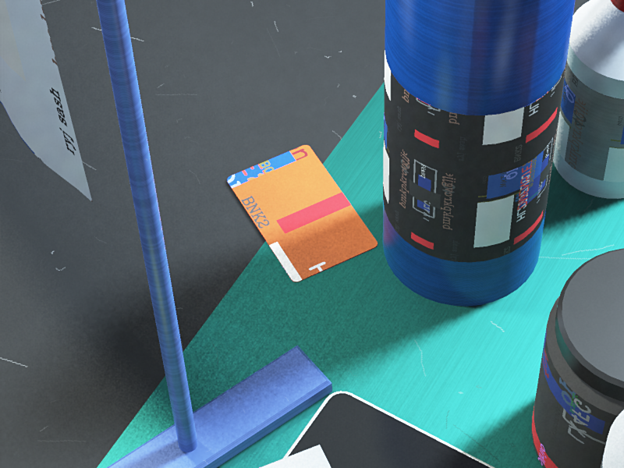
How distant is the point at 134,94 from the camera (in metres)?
0.602

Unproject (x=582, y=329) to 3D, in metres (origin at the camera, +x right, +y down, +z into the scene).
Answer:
(0.122, 0.043, 0.729)

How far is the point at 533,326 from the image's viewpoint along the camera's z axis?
2.839 feet

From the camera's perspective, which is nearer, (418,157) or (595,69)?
(418,157)

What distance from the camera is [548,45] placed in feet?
2.398

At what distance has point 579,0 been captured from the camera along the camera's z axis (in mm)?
1017

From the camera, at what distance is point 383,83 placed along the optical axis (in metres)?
0.977

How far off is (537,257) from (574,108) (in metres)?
0.084

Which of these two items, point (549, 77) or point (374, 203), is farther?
point (374, 203)

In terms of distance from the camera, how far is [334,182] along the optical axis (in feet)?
3.048

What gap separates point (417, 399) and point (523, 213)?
0.366 feet

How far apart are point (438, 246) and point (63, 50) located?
30.1 centimetres

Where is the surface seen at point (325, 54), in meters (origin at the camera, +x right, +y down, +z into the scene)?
(0.008, -0.111, 0.994)

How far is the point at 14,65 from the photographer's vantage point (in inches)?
29.88

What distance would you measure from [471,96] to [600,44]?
13.1 cm

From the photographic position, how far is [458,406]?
83.6 cm

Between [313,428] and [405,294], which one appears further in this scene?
[405,294]
